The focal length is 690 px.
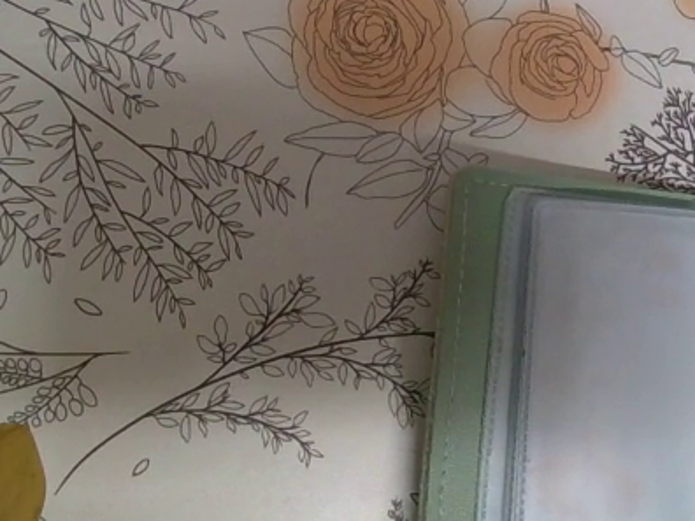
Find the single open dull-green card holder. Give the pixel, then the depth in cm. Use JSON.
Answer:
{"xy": [457, 393], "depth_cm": 15.0}

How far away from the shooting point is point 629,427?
0.15 m

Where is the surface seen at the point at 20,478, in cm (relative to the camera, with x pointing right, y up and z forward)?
(-5.0, -3.3, 10.8)

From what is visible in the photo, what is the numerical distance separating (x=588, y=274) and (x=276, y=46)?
0.283 feet

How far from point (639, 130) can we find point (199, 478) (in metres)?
0.12

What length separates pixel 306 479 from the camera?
0.480 feet

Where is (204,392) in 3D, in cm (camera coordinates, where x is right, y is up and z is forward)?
(-2.9, -2.7, 14.4)

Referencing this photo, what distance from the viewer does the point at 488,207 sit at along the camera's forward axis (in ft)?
0.49

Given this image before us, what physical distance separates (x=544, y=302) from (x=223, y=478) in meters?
0.08

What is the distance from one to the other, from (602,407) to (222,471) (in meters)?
0.08

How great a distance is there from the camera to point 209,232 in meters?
0.14

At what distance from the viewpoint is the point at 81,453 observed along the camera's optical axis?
141 mm

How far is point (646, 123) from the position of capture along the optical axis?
157 millimetres

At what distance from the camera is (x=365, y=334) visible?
14.8 cm

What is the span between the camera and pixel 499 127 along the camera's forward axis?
0.15 metres
